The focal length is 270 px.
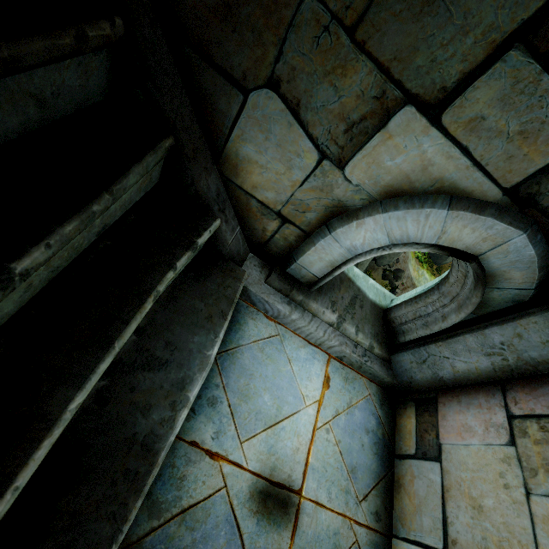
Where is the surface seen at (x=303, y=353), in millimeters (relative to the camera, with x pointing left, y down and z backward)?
(-208, 574, -1987)

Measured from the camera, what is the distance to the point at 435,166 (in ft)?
4.09

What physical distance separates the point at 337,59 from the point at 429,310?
1681 millimetres

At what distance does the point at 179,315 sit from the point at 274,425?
2.91 feet

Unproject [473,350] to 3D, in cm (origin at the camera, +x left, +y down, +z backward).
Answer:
(-123, 47, -169)

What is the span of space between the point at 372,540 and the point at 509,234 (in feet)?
6.18

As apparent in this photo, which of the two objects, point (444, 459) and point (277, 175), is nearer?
point (277, 175)

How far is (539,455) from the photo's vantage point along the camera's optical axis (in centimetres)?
136

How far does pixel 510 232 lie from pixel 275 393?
60.3 inches

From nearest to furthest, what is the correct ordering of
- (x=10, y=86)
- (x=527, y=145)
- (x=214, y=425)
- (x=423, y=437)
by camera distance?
(x=10, y=86), (x=527, y=145), (x=214, y=425), (x=423, y=437)

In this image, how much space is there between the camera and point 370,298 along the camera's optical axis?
237 cm

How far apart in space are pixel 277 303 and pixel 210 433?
2.81ft

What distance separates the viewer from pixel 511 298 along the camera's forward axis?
1.57 m

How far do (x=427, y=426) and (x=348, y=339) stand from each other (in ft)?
2.55

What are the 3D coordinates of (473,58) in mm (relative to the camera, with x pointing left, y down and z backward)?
(-699, -756, -962)

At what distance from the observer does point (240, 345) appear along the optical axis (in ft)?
5.82

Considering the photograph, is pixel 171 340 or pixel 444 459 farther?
pixel 444 459

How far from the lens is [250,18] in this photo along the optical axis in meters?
1.08

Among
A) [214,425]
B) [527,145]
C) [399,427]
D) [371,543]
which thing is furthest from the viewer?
[399,427]

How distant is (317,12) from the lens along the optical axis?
39.4 inches

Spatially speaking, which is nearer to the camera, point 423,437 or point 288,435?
point 288,435

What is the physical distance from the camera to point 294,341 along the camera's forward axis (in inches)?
78.6

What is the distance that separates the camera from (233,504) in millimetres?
1371
